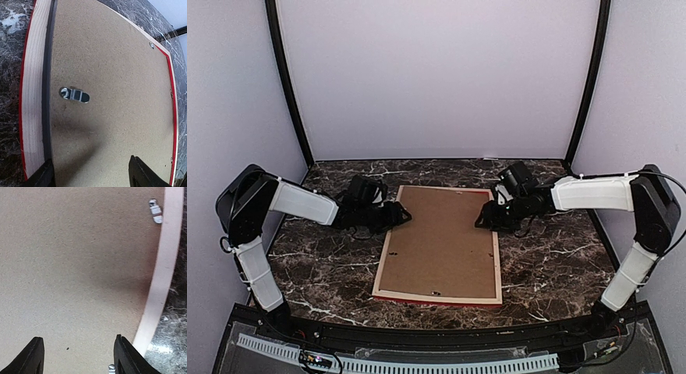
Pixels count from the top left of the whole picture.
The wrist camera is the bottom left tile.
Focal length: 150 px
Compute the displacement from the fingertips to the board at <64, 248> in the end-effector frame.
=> Seen from the gripper's frame, the fingertips reach the board at <64, 248> by moving 1.5 centimetres left, 3.7 centimetres up and 8.6 centimetres forward.
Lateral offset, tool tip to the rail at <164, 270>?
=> With respect to the gripper tips, the lateral displacement of the rail at <164, 270> is 7.0 centimetres right.
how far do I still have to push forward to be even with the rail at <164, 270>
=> Along the tool axis, the rail at <164, 270> sits beyond the tool tip by 3.9 centimetres.
